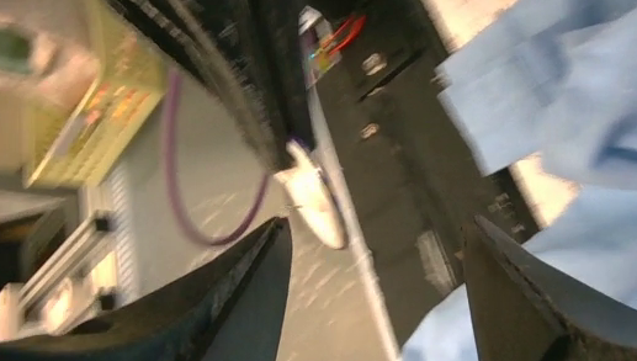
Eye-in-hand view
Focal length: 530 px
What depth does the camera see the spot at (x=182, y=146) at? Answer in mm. 636 mm
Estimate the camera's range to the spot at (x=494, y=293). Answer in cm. 10 cm
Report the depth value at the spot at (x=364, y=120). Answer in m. 0.43 m
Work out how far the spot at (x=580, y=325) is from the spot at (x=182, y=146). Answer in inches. 24 in
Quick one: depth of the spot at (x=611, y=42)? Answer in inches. 9 in
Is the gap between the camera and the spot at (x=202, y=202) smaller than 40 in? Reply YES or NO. YES
